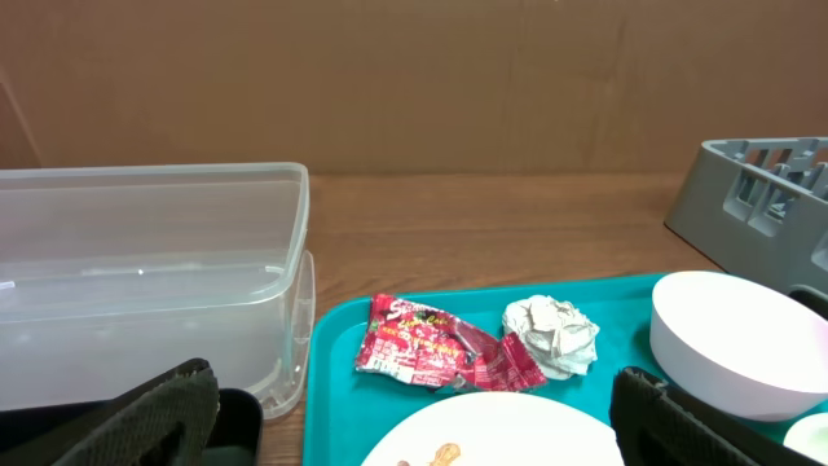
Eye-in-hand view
How much do the fingers need to go left or right to get in line with the red snack wrapper at (427, 348)? Report lengths in mm. Reply in plain English.
Answer: Around 9mm to the right.
What is the projected distance from the fingertips to the teal tray at (360, 403) along the approach direction? Report lengths in mm. Reply in plain English.
Answer: Roughly 133mm ahead of the tips.
Tell me the sideways distance I'd have to cover to line up with the teal tray at (360, 403). Report lengths in mm. Reply in plain English.
Answer: 37mm to the left or so.
Determine the left-right offset of the bowl at (738, 337) from the fingertips. Report lengths in mm. Reply in plain English.
Answer: 220mm to the right, more or less.
What depth would a depth sensor at the camera report for the red snack wrapper at (427, 348)? Report lengths in mm. Reply in plain English.
Answer: Depth: 303mm.
